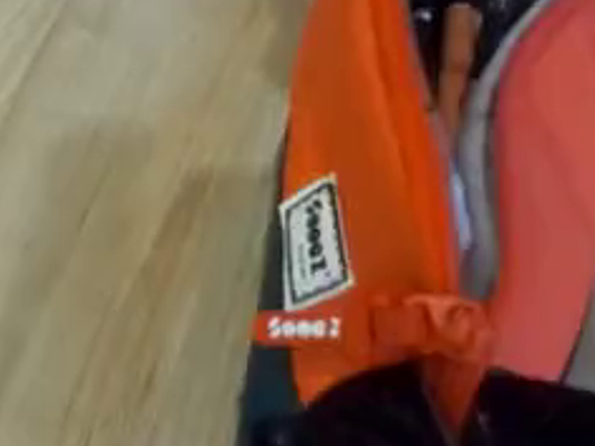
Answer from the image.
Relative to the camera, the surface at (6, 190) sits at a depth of 31 centimeters.
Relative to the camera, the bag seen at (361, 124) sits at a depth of 21 centimeters.
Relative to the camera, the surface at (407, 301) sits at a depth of 20 centimeters.
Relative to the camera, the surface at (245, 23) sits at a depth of 36 centimeters.
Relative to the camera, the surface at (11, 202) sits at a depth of 30 centimeters.
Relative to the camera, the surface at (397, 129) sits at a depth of 21 centimeters.
